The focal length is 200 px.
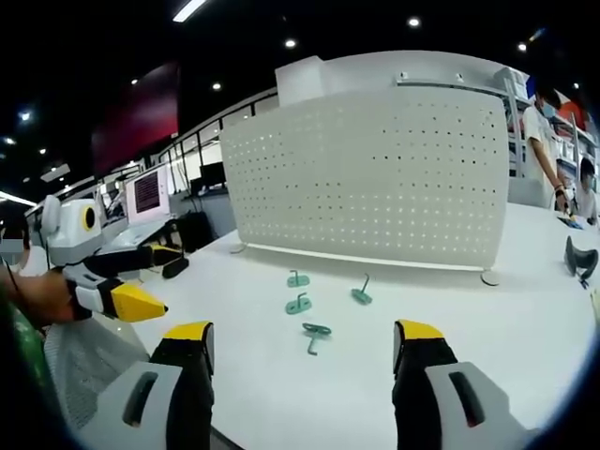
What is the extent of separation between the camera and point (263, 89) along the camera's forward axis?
10.409 feet

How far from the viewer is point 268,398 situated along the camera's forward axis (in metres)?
0.173

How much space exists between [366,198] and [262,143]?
282 millimetres

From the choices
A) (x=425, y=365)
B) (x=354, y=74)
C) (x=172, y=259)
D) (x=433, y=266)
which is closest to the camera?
(x=425, y=365)

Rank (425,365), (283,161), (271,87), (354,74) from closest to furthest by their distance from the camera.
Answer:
(425,365) < (283,161) < (354,74) < (271,87)

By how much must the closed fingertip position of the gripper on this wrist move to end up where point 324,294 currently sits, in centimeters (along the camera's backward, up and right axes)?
(-22.8, -6.2, 2.9)

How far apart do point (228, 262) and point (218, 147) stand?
186.39 inches

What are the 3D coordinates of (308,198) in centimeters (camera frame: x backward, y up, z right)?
(-45.0, 7.7, 1.3)

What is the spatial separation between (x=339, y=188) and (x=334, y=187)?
0.013m

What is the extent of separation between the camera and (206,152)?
4544 millimetres

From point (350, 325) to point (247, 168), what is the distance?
0.446 meters

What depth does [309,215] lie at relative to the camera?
1.528 ft

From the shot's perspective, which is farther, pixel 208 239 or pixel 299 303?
pixel 208 239

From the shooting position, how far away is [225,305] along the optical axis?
355 mm

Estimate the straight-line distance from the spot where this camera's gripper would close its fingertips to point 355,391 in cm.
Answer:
14.8

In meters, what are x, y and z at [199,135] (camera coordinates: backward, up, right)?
(-4.442, 2.659, -2.858)

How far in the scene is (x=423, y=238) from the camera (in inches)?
14.00

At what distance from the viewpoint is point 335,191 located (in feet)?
1.356

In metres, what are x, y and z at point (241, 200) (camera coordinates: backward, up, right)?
(-0.556, 0.093, -0.181)

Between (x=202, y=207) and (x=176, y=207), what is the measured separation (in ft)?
8.693

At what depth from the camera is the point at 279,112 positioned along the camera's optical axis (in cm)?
39.4

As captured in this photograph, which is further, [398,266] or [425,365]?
[398,266]

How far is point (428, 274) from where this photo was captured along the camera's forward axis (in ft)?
1.140

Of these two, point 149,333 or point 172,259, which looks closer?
point 172,259

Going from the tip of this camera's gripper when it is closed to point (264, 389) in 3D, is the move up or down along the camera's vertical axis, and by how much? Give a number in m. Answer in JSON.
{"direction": "down", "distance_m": 0.141}

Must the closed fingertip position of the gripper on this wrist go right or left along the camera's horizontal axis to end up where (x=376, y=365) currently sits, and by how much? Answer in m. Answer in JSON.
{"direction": "right", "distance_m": 0.082}

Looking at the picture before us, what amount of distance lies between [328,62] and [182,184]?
208.24 inches
